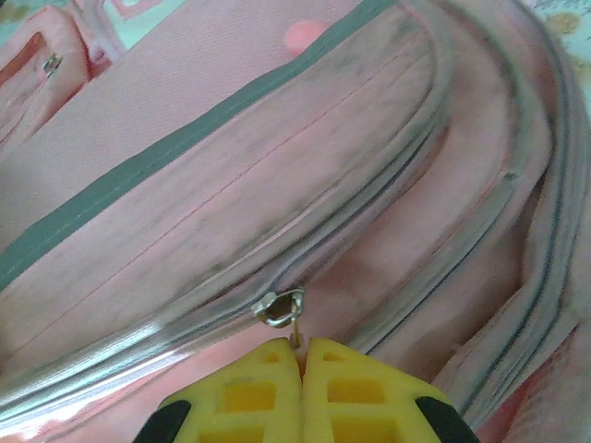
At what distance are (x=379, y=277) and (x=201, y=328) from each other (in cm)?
5.3

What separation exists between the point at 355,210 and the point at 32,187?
0.433 feet

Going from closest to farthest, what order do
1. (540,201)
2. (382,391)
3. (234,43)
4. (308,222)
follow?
1. (382,391)
2. (308,222)
3. (540,201)
4. (234,43)

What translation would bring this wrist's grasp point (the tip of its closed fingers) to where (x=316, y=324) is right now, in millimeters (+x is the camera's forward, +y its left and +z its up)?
(12, -4, 6)

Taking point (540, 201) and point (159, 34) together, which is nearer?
point (540, 201)

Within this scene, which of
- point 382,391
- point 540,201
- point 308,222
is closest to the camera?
point 382,391

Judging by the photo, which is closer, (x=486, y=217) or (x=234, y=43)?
(x=486, y=217)

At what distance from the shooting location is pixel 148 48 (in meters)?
0.151

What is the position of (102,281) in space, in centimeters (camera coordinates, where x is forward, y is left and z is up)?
(10.7, 5.8, -1.8)

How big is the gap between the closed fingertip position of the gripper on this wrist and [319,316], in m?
0.015

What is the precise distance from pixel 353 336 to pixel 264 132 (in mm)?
67

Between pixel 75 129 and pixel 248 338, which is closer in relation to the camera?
pixel 248 338

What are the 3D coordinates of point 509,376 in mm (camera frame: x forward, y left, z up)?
(110, -65, -48)

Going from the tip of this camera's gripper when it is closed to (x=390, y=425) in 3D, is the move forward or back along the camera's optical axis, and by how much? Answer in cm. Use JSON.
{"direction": "back", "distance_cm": 3.5}

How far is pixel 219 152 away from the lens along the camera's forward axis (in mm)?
113

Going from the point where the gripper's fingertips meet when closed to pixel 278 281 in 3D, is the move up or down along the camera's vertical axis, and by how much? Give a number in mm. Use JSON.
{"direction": "up", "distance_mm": 20}

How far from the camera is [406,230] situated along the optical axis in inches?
4.36

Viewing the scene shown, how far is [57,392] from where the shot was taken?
9.6 cm

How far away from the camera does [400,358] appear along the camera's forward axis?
0.358 ft

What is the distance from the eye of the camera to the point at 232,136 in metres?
0.114

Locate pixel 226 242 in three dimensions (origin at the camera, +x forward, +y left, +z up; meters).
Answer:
(0.100, 0.020, -0.006)

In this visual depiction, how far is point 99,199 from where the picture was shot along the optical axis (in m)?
0.118

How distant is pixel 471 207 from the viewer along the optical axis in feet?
0.368

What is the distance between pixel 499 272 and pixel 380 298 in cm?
4.4

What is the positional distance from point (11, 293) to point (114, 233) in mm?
38

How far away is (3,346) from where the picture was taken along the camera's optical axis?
10.7cm

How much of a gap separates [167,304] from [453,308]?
8.6 cm
